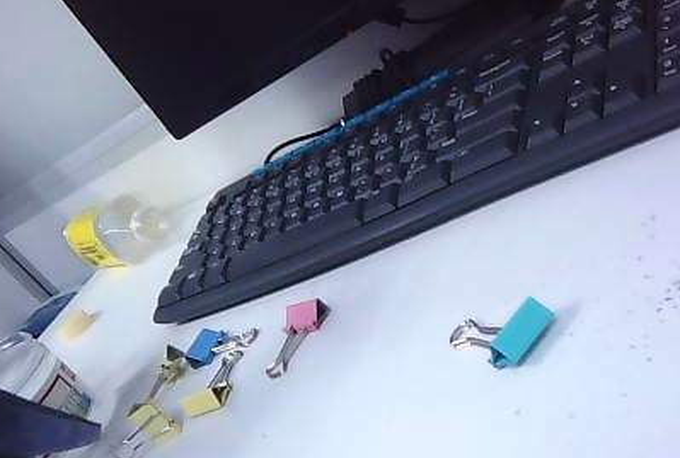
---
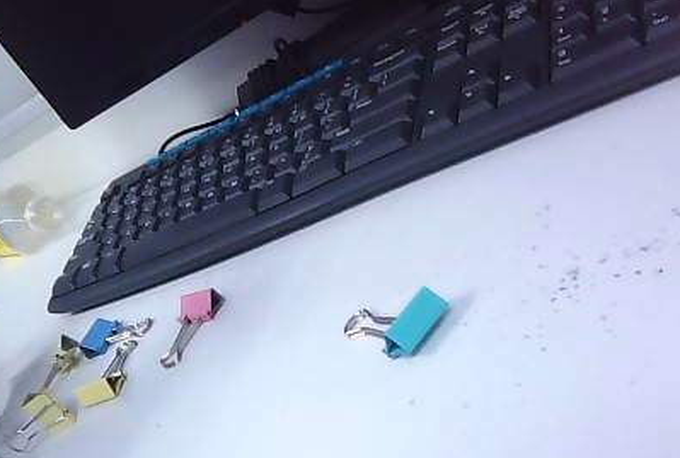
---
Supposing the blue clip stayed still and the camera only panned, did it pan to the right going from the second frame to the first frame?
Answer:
no
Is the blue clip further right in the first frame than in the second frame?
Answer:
yes
